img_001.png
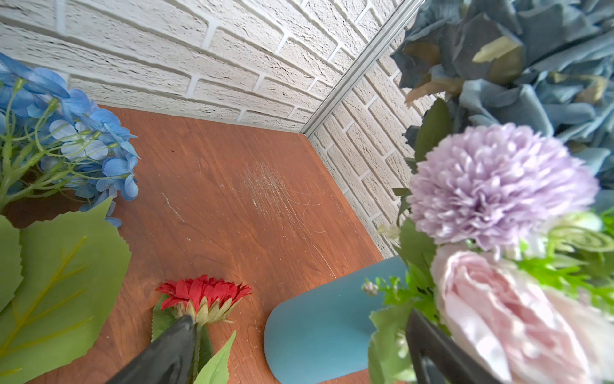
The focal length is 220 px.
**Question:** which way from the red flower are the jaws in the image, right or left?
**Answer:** Right.

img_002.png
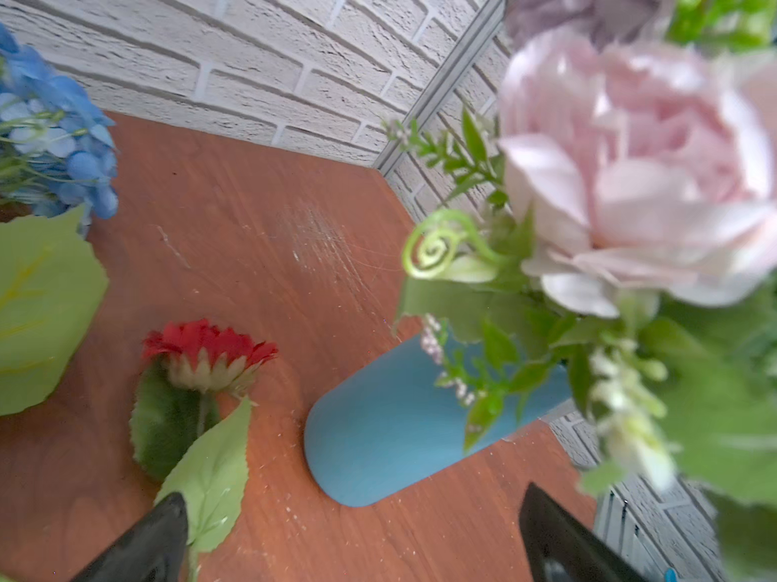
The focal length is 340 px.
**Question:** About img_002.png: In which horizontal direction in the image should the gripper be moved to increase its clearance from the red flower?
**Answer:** Right.

